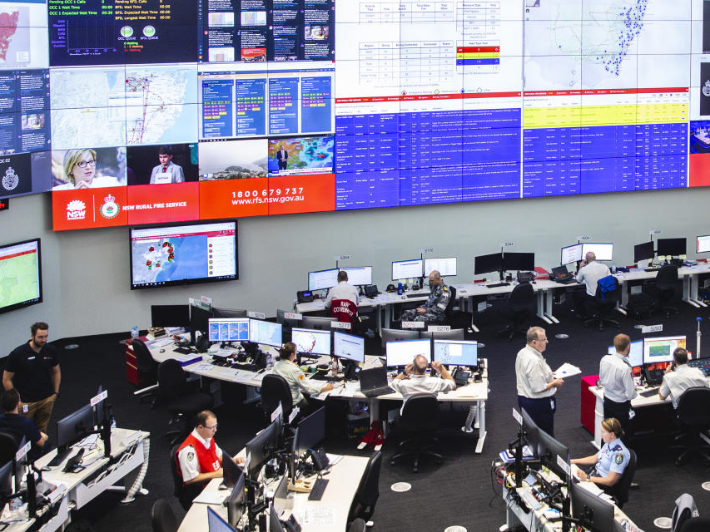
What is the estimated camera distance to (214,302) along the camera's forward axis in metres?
11.9

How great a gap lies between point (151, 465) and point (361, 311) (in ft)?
14.1

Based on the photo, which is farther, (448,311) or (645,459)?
(448,311)

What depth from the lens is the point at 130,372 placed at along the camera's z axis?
9.86 m

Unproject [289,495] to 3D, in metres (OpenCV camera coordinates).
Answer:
(-0.48, 1.68, 6.32)

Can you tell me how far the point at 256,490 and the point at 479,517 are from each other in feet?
6.20

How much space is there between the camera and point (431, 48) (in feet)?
38.1

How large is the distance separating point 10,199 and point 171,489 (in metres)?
4.68

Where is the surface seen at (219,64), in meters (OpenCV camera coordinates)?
(-1.73, -2.58, 11.00)

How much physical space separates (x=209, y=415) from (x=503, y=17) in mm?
7608

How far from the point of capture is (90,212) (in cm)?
1090

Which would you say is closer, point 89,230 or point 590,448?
point 590,448

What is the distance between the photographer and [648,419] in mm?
8294

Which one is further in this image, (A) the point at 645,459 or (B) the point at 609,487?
(A) the point at 645,459

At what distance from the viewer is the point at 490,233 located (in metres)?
12.5

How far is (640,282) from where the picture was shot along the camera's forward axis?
41.2 ft

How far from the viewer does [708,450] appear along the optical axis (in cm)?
791

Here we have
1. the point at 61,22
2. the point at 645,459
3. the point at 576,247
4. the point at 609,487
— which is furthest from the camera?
the point at 576,247

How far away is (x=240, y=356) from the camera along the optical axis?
9.34m

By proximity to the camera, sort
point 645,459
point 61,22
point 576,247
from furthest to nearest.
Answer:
point 576,247 > point 61,22 > point 645,459

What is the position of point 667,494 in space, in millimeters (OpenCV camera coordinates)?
(2629, 1924, 7207)

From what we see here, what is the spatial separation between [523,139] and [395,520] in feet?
22.5

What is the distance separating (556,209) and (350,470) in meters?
7.10
